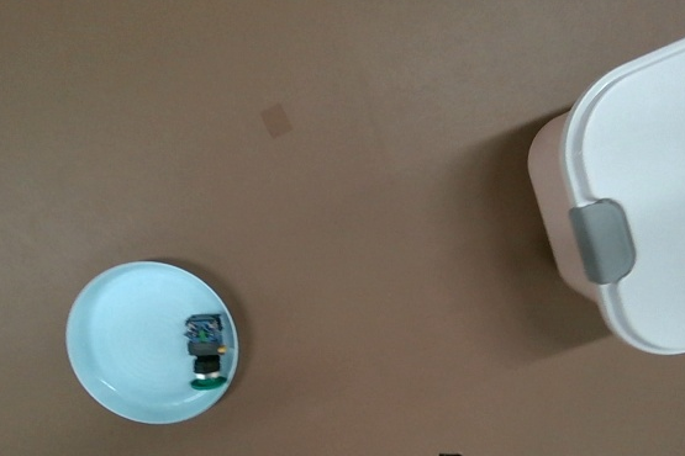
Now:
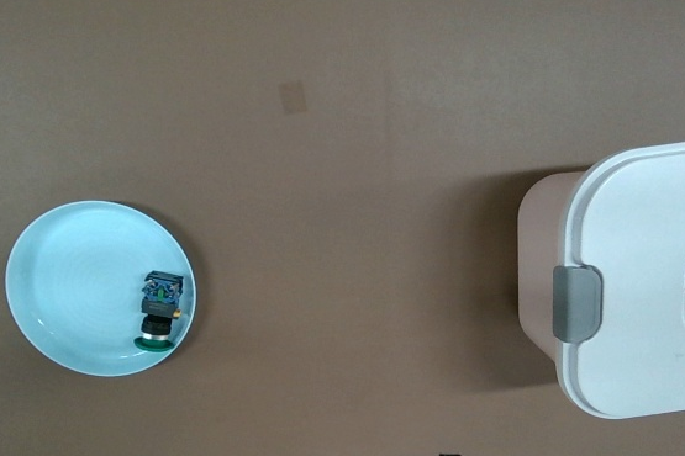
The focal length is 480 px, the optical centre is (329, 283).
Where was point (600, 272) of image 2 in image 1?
[618, 203]
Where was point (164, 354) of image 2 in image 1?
[221, 390]
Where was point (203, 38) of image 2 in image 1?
[181, 92]
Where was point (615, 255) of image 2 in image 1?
[629, 181]
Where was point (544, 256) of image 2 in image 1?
[561, 203]
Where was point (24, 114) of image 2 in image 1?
[49, 205]
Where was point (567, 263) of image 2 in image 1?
[579, 203]
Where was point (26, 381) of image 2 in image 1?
[108, 441]
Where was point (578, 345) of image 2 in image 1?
[617, 284]
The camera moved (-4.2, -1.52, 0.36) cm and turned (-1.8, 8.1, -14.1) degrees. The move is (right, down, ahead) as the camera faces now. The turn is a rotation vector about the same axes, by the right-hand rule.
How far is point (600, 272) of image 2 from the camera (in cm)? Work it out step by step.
Match in image 1: (618, 203)
Lens distortion: small
Corrected for the turn = (618, 203) rotated by (1.8, -8.1, 14.1) degrees = (545, 254)
Parallax in x = 545 − 600 = -55 px
Pixels from centre = 545 − 329 = 216 px
Depth = (focal length × move right − pixels from centre × move ahead) / parallax = (480 × (-4.2) − 216 × 0.36) / (-55) = (-2016 − 77.76) / (-55) = -2093.76 / (-55) = 38.1 cm
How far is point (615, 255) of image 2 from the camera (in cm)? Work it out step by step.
Match in image 1: (629, 181)
Lens distortion: small
Corrected for the turn = (629, 181) rotated by (1.8, -8.1, 14.1) degrees = (559, 237)
Parallax in x = 559 − 615 = -56 px
Pixels from centre = 559 − 329 = 230 px
Depth = (focal length × move right − pixels from centre × move ahead) / parallax = (480 × (-4.2) − 230 × 0.36) / (-56) = (-2016 − 82.8) / (-56) = -2098.8 / (-56) = 37.5 cm
